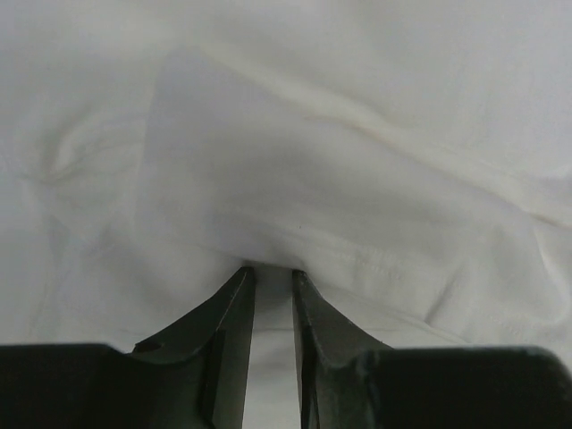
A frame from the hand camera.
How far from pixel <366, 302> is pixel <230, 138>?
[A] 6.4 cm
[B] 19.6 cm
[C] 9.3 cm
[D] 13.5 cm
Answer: C
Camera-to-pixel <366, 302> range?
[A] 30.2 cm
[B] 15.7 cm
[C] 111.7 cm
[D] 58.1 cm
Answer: B
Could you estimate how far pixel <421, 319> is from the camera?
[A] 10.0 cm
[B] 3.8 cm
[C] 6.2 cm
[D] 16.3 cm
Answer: D
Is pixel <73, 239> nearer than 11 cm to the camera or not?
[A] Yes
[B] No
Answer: B
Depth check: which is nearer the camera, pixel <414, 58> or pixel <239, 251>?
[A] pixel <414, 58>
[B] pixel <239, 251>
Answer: A
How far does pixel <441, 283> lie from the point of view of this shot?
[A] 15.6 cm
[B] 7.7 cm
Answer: A
